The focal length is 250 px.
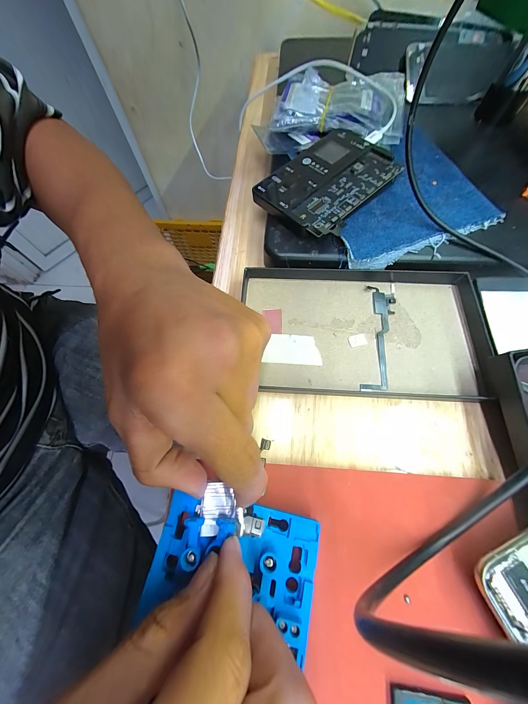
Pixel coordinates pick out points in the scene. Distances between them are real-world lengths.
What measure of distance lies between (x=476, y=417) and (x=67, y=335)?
422 mm

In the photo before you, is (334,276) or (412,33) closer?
(334,276)

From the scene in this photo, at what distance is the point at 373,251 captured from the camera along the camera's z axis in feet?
0.620

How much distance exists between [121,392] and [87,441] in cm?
31.5

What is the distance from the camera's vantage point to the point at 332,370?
18.0cm

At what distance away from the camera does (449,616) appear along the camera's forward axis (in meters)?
0.122

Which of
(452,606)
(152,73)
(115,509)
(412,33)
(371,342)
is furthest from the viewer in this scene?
(152,73)

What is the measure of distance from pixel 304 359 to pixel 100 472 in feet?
1.230

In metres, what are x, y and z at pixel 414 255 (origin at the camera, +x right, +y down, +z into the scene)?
(0.115, -0.073, 0.192)

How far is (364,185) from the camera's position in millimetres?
200

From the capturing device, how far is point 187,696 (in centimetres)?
6.7

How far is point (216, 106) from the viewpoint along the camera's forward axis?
0.503 metres

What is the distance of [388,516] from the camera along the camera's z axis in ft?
0.462

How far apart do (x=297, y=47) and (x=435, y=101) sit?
8.66 inches

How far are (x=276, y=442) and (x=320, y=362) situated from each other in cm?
6.3

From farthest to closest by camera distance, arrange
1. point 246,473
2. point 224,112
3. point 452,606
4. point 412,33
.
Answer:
point 224,112
point 412,33
point 452,606
point 246,473

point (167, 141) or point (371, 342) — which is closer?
point (371, 342)

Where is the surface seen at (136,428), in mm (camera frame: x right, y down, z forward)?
(-57, 34, 112)

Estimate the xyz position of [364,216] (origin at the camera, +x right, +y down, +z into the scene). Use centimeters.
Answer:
(8.1, -10.8, 20.3)

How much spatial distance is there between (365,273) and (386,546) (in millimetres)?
177

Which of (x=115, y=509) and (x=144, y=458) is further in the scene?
(x=115, y=509)

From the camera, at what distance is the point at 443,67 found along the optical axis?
0.252 m

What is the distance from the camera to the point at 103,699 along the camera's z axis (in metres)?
0.080
